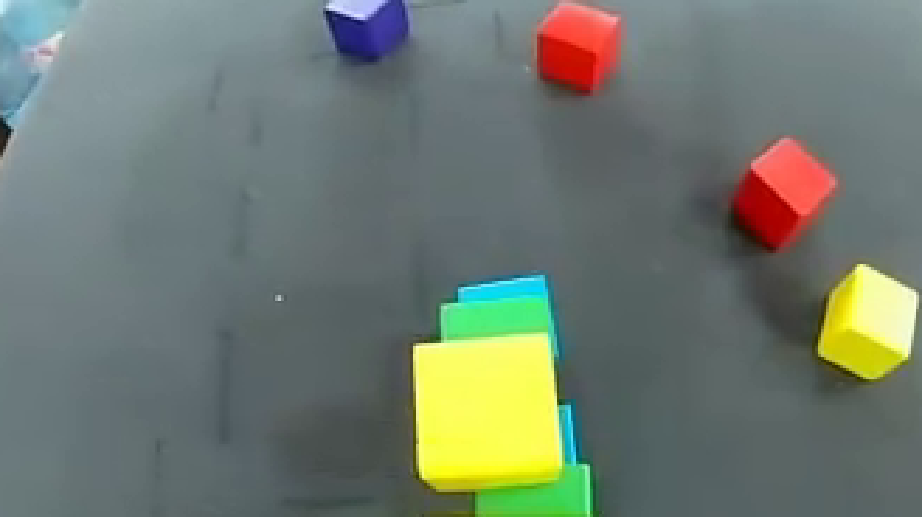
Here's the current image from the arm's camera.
Query: Hey, how wide's the stacked yellow cube?
(A) 5.6 cm (B) 3.1 cm
Result: B
